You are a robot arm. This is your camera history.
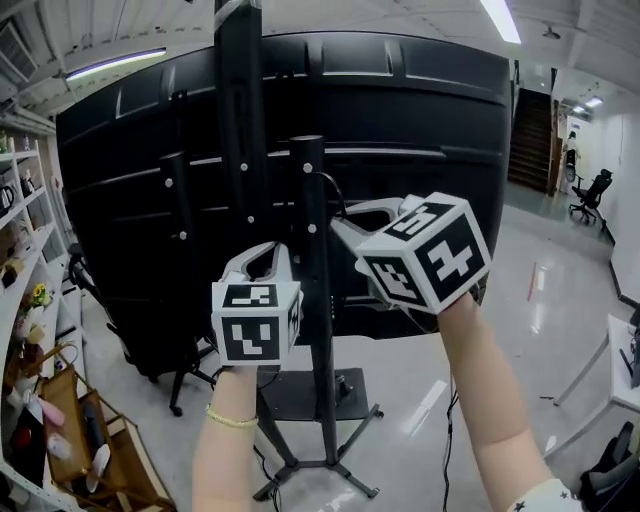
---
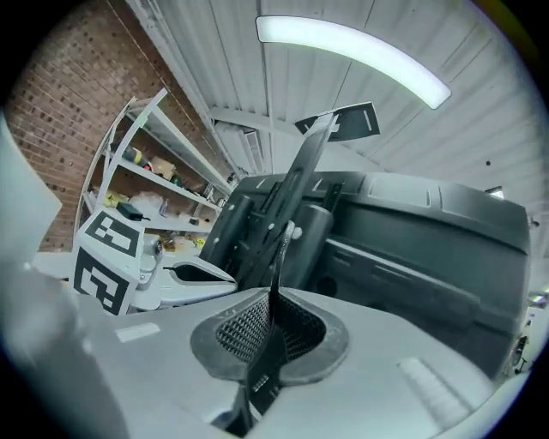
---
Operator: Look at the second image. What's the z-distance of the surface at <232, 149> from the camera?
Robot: approx. 2.28m
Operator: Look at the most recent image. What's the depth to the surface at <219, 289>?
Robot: approx. 0.15m
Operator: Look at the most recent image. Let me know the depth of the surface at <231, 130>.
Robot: approx. 1.75m
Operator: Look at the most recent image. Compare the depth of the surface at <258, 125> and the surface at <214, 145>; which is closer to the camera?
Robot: the surface at <258, 125>
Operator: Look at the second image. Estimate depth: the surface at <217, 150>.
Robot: approx. 2.26m
